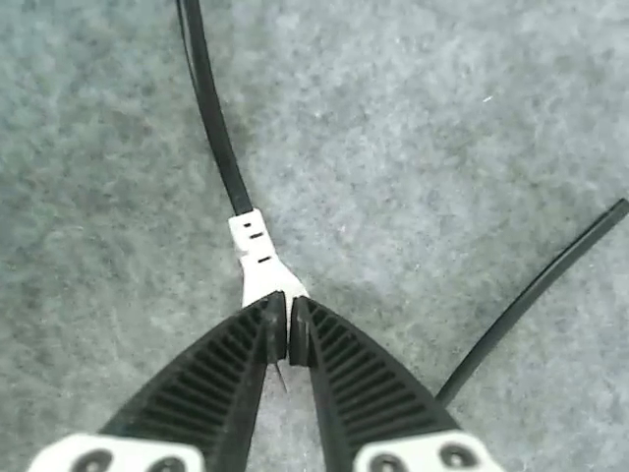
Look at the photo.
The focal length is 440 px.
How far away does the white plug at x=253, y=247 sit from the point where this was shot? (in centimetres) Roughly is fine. About 13 centimetres from the camera.
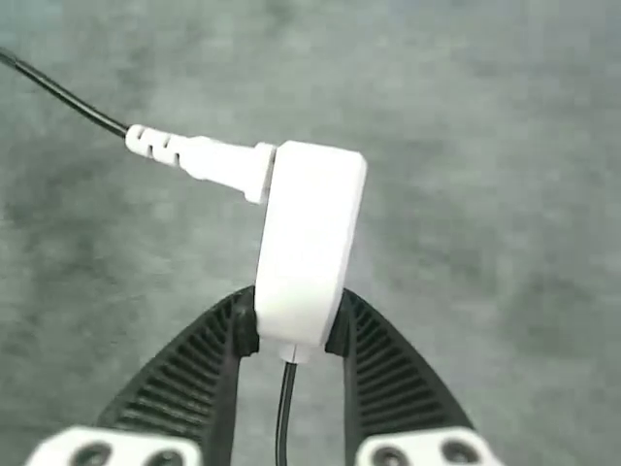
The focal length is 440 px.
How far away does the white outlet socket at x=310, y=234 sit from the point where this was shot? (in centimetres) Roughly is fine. About 12 centimetres from the camera.
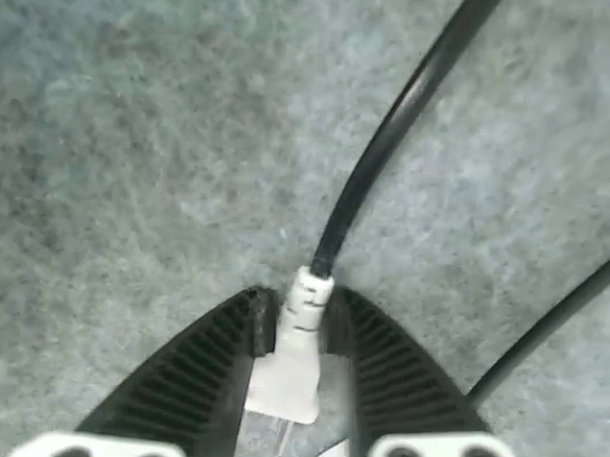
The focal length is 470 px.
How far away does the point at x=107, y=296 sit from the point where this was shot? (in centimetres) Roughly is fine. About 12 centimetres from the camera.
